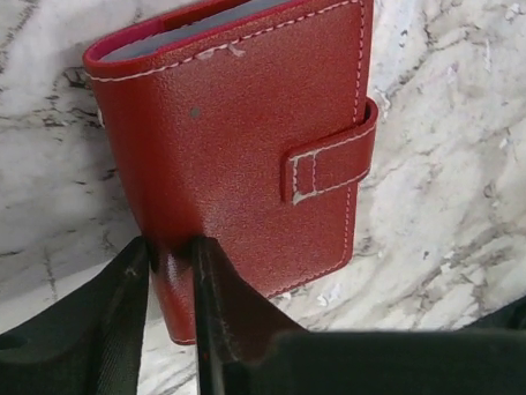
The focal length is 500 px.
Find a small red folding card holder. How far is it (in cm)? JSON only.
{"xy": [228, 80], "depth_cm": 11.6}
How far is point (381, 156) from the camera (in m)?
0.196
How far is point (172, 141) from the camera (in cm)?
11.9
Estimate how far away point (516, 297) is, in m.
0.374
